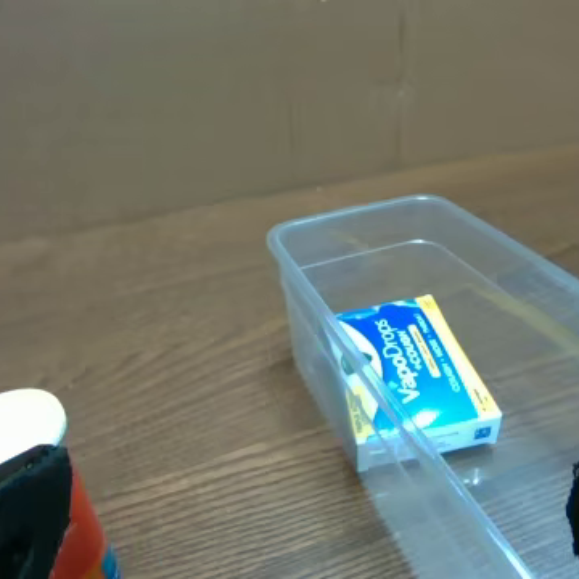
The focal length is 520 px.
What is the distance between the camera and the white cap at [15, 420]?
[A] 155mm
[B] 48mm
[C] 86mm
[A] 155mm
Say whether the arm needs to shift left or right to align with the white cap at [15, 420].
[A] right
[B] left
[B] left
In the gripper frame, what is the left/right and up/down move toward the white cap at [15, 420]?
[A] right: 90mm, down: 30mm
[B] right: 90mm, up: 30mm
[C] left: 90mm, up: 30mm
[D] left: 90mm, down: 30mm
[D] left: 90mm, down: 30mm
